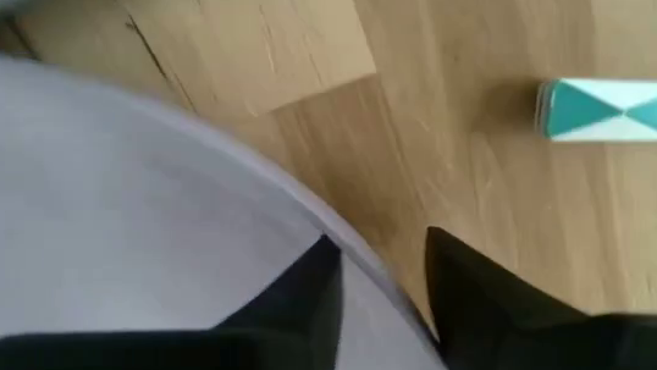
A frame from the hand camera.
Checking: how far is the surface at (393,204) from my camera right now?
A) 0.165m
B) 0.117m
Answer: B
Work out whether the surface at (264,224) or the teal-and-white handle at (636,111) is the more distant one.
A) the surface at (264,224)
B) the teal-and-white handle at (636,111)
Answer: A
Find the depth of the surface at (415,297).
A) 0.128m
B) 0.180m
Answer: A
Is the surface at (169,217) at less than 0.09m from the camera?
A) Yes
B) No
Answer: B
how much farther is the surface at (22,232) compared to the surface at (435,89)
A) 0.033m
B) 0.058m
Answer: A
